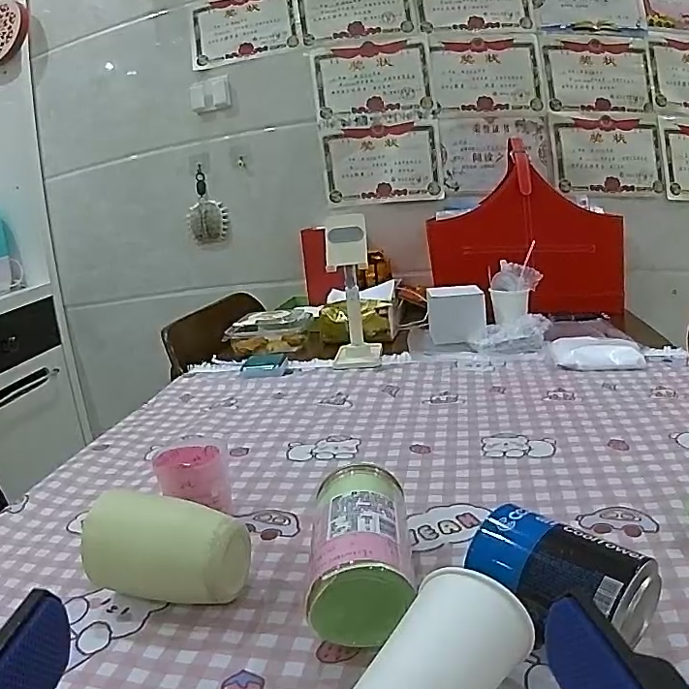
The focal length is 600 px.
Query: Looking at a transparency of this image from its reverse side, is the white paper cup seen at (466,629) to the left or right?
Result: left
Query: Cutting the print down the middle and keeping only the right piece, would you still have most of the white paper cup?
Result: yes
